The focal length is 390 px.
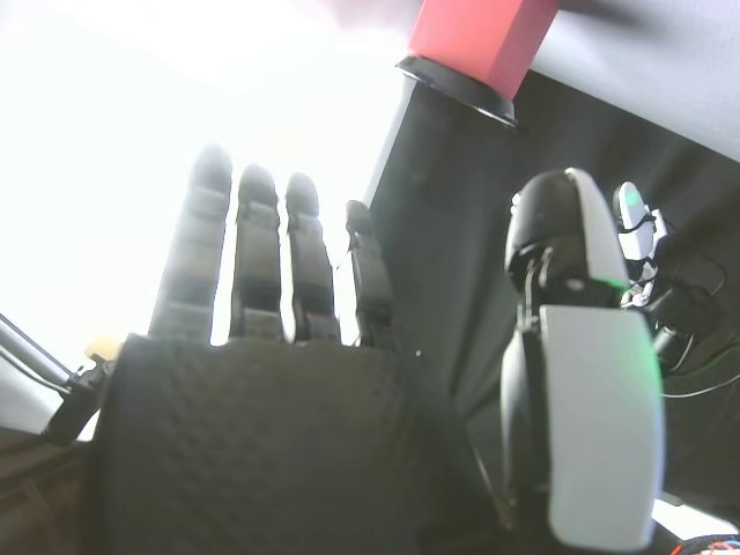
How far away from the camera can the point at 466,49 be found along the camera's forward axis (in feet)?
1.25

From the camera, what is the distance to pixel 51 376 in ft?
1.18

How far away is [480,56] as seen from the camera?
378 millimetres

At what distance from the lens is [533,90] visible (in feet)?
2.78

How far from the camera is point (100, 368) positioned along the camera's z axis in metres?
0.34

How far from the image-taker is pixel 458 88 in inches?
15.06

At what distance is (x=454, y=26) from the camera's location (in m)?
0.38
